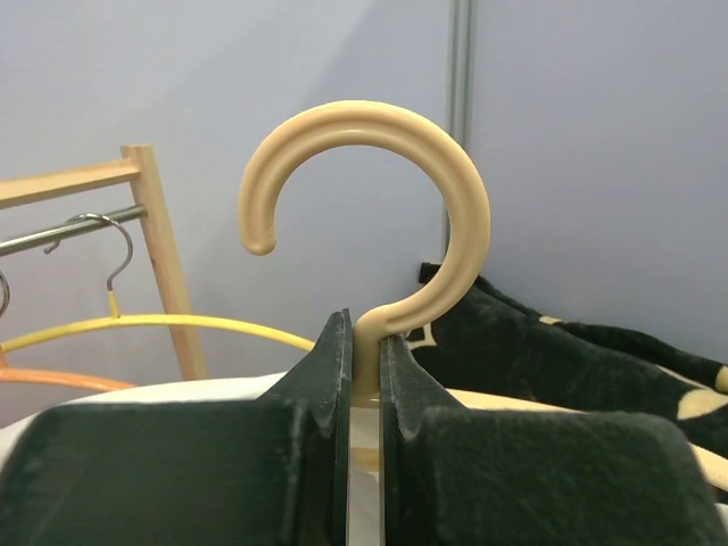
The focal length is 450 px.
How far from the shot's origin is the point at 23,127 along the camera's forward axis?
16.17 inches

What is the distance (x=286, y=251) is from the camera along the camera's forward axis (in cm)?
62.7

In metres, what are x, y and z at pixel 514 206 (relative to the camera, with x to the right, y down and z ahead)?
(0.237, -0.116, 0.731)

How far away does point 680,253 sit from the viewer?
0.57 meters

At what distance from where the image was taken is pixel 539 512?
3.0 cm

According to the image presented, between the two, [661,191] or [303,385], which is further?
[661,191]

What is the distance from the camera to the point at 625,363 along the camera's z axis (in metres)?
0.54

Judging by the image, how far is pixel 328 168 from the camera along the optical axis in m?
0.63

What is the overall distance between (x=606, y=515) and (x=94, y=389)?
0.32 meters

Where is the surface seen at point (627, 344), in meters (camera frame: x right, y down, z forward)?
(0.337, 0.088, 0.579)

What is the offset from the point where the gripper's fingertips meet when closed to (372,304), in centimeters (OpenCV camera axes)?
(0.3, 2.8, 61.9)

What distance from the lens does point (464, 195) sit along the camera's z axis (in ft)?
0.35

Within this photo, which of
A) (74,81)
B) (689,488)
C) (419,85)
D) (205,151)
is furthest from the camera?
(419,85)

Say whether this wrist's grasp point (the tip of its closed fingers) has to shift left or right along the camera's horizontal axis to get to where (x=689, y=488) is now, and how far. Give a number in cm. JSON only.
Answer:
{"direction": "right", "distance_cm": 2.3}

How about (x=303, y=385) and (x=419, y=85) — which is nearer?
(x=303, y=385)

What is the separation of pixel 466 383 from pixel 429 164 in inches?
21.01

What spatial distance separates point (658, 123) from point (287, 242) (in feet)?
1.66

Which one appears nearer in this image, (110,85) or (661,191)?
(110,85)

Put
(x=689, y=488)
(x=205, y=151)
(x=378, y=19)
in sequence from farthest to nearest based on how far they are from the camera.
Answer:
(x=378, y=19) → (x=205, y=151) → (x=689, y=488)

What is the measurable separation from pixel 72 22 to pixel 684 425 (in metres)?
0.72

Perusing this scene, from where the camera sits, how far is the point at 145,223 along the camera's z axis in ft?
1.12

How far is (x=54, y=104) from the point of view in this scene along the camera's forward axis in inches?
16.47

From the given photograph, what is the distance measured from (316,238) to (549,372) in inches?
14.35

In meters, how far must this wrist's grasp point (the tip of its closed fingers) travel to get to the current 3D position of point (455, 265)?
0.05

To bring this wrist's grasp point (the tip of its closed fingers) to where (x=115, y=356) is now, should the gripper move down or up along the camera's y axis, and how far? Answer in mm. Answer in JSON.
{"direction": "down", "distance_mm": 75}

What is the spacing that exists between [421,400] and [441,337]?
23.35 inches

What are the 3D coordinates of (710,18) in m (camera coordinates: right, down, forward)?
(0.376, -0.286, 0.488)
